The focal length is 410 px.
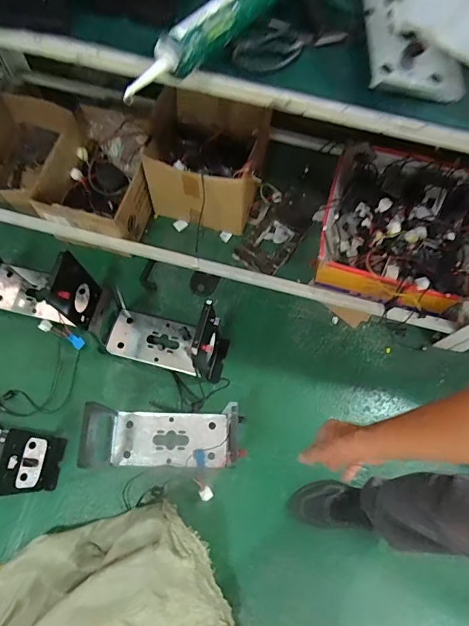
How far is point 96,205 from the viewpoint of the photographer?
1243mm

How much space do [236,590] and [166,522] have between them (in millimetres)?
300

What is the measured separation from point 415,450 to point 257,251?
2.913ft

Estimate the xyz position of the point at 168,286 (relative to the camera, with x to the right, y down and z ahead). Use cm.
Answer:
(-21.1, -8.4, 130.4)

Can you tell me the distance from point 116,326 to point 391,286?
30.59 inches

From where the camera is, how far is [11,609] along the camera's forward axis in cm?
91.7

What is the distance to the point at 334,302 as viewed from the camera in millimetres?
1157

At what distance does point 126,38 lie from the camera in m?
0.623

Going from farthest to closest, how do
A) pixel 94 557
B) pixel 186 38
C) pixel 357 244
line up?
pixel 357 244 → pixel 94 557 → pixel 186 38

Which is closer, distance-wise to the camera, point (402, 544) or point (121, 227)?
point (402, 544)

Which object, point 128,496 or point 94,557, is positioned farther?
point 128,496

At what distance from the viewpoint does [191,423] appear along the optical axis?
111.2 cm

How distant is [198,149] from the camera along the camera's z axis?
1180 mm

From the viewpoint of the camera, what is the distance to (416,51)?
0.593 metres

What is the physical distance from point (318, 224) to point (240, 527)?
93.8cm

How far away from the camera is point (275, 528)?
1.066 meters

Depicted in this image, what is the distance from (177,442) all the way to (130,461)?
5.25 inches

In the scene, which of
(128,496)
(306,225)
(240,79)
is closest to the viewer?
(240,79)

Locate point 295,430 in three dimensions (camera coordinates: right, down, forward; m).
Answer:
(0.174, 0.335, 1.157)

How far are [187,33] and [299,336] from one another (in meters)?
0.881

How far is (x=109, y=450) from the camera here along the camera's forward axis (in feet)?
3.558

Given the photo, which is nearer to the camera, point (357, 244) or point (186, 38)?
point (186, 38)

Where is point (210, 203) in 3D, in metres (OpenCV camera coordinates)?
(-0.069, -0.316, 1.190)
